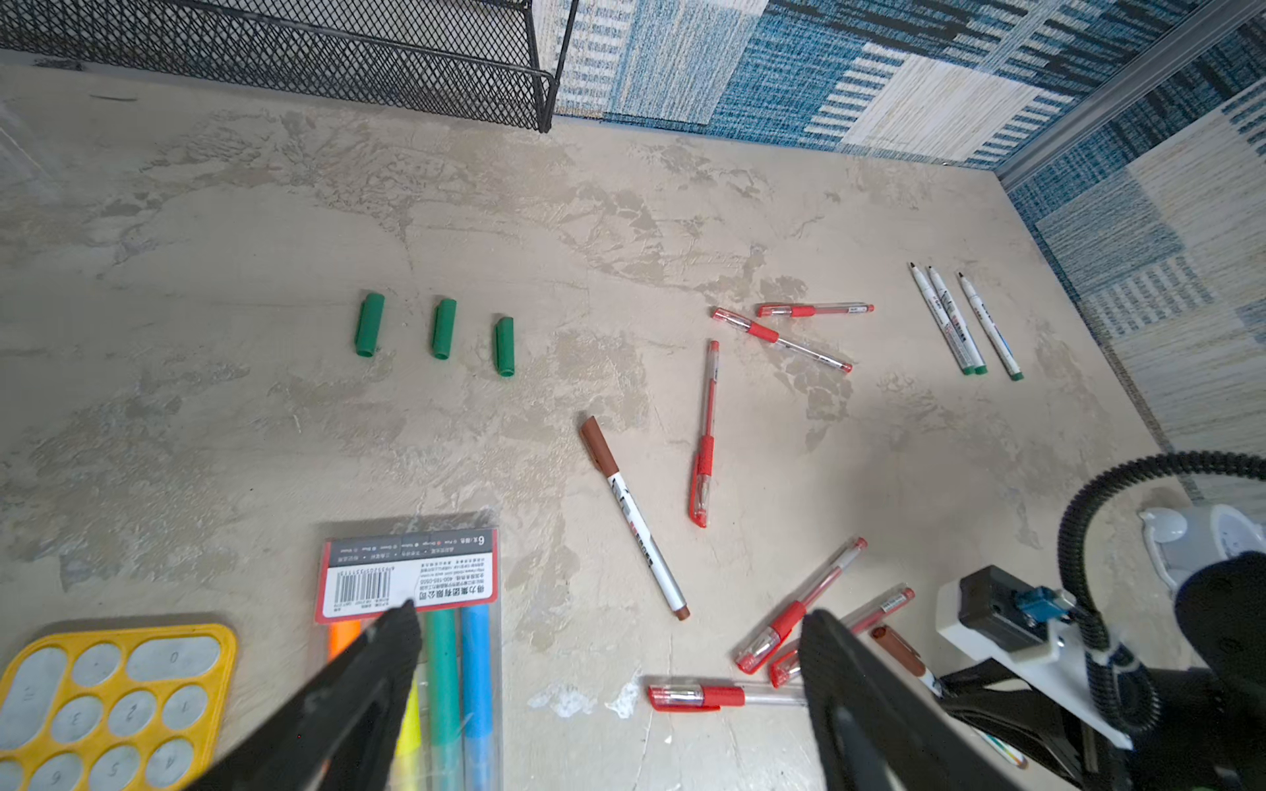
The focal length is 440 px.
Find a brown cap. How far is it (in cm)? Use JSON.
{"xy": [591, 432], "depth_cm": 31.7}
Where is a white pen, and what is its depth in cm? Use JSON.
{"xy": [969, 289], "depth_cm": 54.0}
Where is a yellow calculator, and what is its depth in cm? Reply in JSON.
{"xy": [112, 710], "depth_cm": 19.7}
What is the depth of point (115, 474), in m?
0.24
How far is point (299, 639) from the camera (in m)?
0.23
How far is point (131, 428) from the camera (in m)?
0.25
